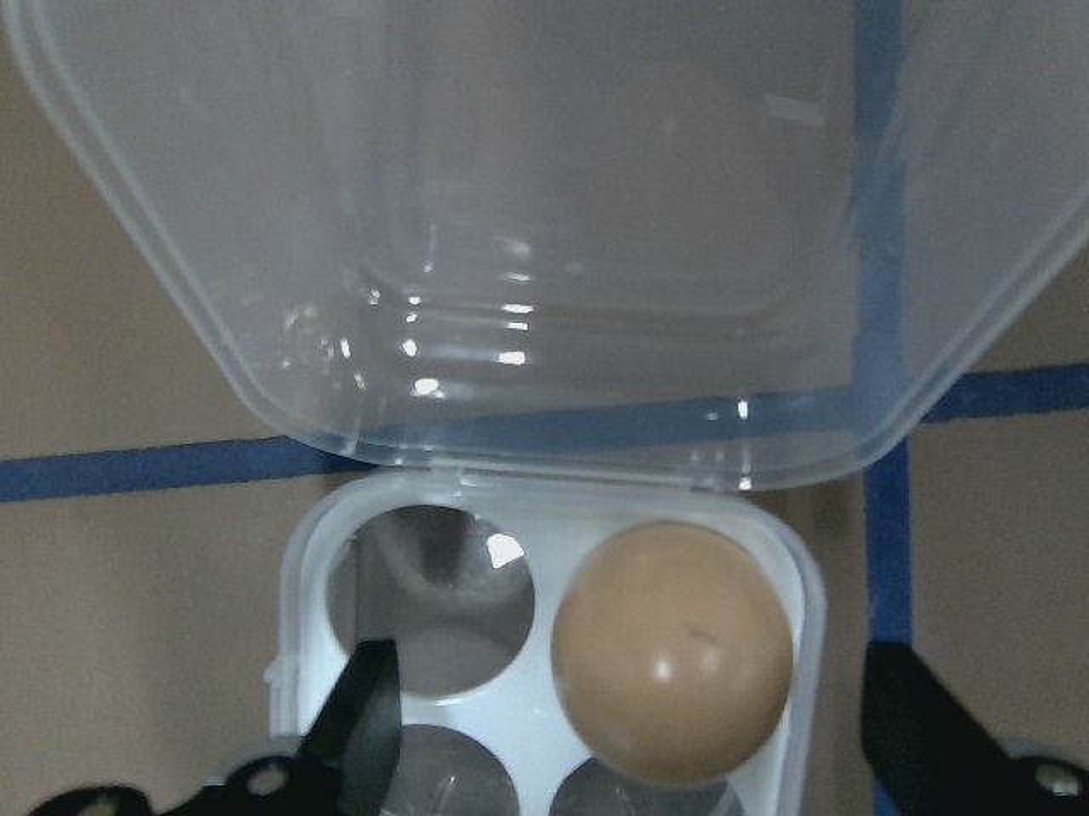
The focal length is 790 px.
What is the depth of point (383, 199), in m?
0.169
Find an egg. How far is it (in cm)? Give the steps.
Location: (671, 629)
Edge pixels: (552, 655), (792, 655)
Size in the image = 792 − 552 = 240 px
Real size ≈ 4.1 cm
Depth = focal length × real size / size in the image = 790 × 4.1 / 240 = 13.5 cm
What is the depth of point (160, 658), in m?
0.189
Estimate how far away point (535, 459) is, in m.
0.172
